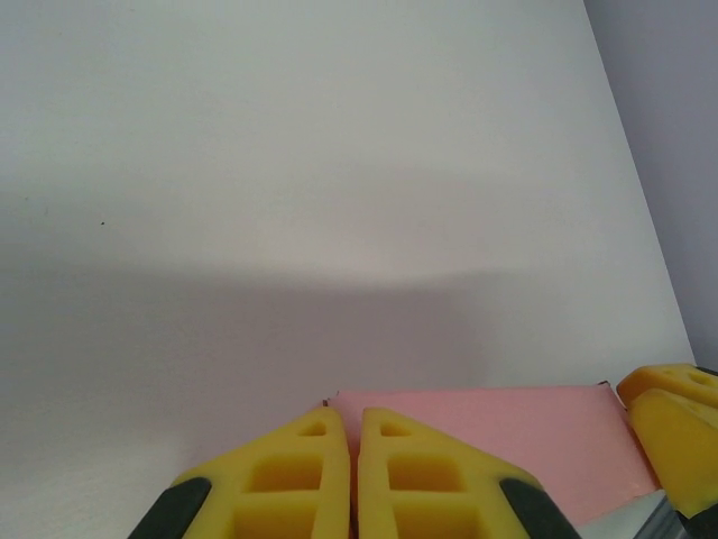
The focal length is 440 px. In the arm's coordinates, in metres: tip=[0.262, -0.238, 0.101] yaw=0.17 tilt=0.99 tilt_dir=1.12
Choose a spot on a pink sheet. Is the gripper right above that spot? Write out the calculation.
Pink sheet: pixel (569, 435)
Where the gripper would land: (194, 419)
Offset right in the image ≈ 0.098 m
Offset up in the image ≈ -0.005 m
Image right, in the arm's axes = (cos(yaw), sin(yaw)) = (cos(0.17), sin(0.17)) = (0.986, 0.169)
Image up, in the arm's axes = (-sin(yaw), cos(yaw)) = (-0.169, 0.986)
Move = offset right × image right + offset up × image up = 0.098 × (0.986, 0.169) + (-0.005) × (-0.169, 0.986) = (0.097, 0.012) m
Target = tip + move = (0.262, -0.238) + (0.097, 0.012) = (0.359, -0.226) m
Length of the move = √(0.097² + 0.012²) = 0.098 m
Lined up (within 0.02 m)? 0.098 ≥ 0.02, so no
